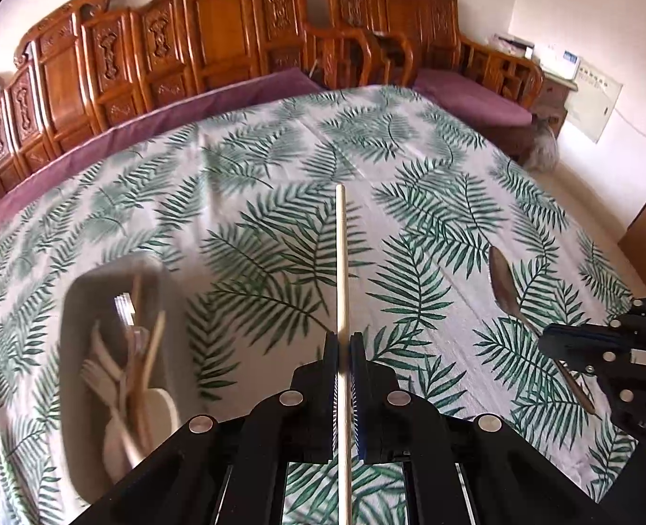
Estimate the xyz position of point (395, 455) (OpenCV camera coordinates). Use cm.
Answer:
(1.8, 5.0, 6.2)

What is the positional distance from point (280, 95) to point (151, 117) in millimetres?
476

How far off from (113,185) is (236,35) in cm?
87.5

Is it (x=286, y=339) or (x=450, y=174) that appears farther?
(x=450, y=174)

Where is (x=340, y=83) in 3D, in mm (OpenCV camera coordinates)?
(46, -566, 795)

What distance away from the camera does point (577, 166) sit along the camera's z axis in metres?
1.150

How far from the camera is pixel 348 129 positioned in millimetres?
455

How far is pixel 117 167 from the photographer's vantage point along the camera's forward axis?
1.392ft

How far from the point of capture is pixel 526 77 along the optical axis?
835 millimetres

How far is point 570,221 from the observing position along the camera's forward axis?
330mm

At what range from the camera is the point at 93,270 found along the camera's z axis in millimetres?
217

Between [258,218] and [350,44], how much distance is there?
68.5 cm

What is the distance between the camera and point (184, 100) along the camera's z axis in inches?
35.11

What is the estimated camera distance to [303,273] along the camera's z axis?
0.277m

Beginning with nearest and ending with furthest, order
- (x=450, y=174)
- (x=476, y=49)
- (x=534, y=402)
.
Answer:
(x=534, y=402) → (x=450, y=174) → (x=476, y=49)

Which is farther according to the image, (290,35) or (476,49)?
(476,49)

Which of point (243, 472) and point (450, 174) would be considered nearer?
point (243, 472)

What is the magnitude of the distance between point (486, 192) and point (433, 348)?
0.845ft

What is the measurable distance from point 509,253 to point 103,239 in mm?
517

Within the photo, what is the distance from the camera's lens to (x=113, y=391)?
0.187m

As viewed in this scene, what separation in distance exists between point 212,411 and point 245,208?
0.228 m

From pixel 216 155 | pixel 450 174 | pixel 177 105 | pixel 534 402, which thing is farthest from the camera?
pixel 177 105

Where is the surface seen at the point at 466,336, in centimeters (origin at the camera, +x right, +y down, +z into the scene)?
(12.7, 6.6, 23.2)
